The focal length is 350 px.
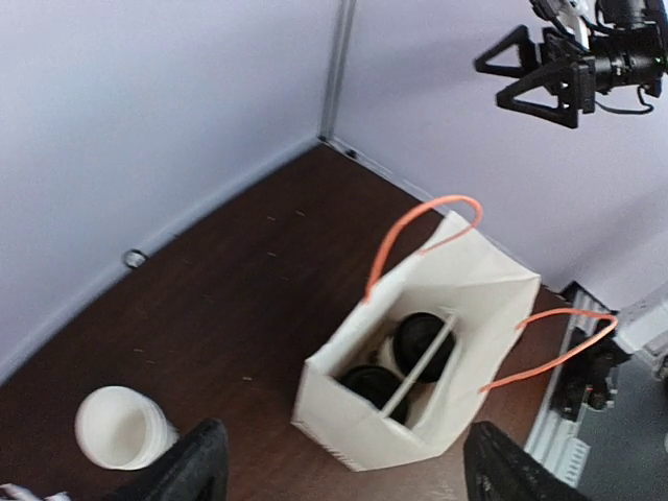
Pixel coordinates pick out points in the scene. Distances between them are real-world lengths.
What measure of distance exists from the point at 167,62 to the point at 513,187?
26.23 inches

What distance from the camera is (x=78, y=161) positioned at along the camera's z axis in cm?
38.4

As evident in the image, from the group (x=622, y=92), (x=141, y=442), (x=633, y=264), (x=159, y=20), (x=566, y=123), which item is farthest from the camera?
(x=633, y=264)

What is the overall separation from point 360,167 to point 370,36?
0.987ft

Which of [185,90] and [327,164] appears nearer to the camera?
[185,90]

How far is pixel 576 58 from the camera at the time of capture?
223mm

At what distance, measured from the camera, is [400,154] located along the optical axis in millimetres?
788

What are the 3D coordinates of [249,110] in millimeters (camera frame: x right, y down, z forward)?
(-179, -290, 617)

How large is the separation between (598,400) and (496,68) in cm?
58.9

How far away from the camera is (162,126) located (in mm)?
477

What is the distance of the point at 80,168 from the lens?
392 mm

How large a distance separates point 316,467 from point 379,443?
21.5 cm

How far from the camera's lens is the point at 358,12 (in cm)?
61.0

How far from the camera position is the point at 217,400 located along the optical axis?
0.45 meters

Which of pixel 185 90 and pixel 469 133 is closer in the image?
pixel 185 90

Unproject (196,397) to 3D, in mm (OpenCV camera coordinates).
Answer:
(-207, 192, 442)

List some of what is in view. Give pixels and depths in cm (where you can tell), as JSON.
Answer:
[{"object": "pale divider strip", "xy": [418, 365], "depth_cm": 35.7}, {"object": "orange handles", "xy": [392, 234]}]

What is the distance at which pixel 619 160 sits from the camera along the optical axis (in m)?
0.47
